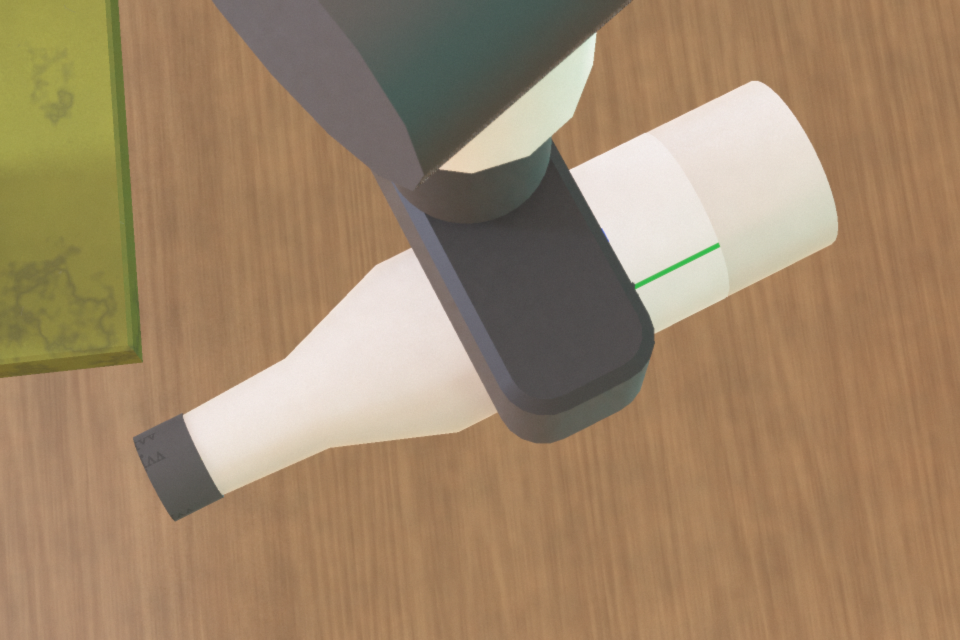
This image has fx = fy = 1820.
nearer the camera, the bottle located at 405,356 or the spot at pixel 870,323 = bottle located at 405,356
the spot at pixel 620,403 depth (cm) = 45.0
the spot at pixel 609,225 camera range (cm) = 56.7
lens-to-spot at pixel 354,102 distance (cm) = 30.2
